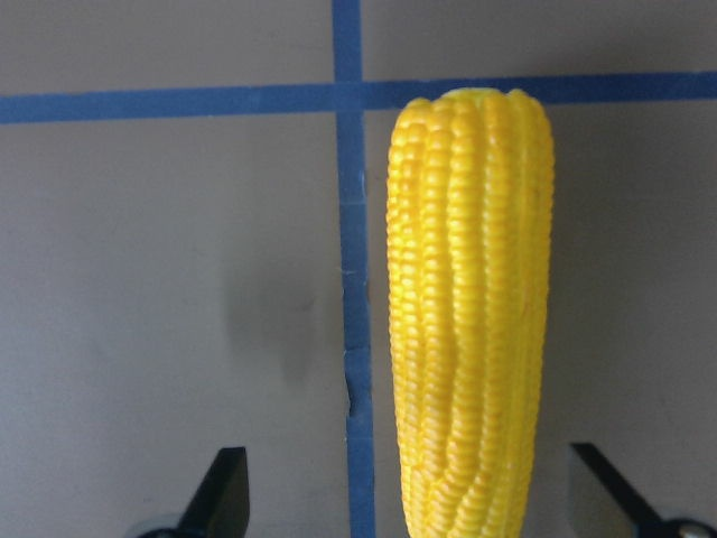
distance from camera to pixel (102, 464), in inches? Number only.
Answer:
7.9
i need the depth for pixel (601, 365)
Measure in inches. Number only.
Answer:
7.8
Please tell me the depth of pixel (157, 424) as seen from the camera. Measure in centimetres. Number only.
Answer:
19.9
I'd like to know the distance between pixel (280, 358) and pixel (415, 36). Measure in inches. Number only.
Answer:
4.9
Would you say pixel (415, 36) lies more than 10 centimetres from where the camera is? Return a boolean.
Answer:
true
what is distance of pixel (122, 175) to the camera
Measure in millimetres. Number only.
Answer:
185
